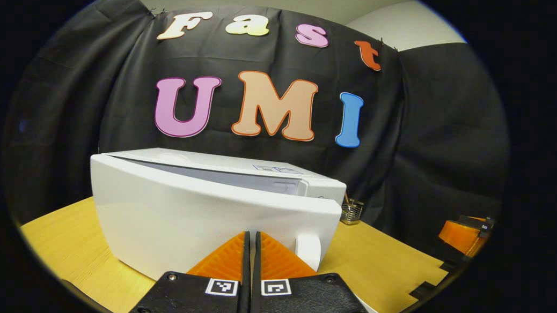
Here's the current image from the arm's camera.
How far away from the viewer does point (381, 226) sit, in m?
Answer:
0.866 m
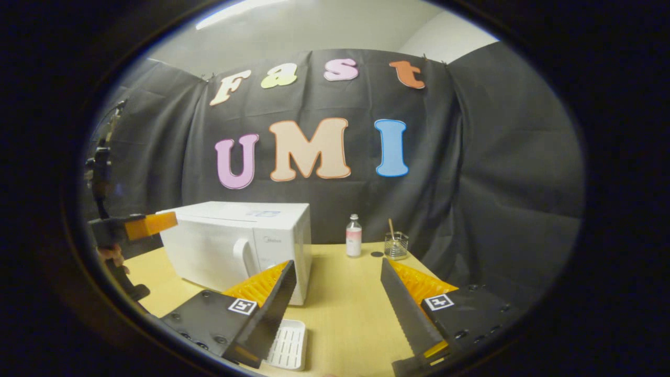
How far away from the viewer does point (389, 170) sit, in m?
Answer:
0.711 m
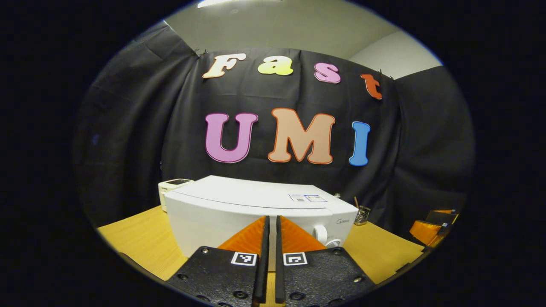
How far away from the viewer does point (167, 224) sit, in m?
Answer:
0.367 m
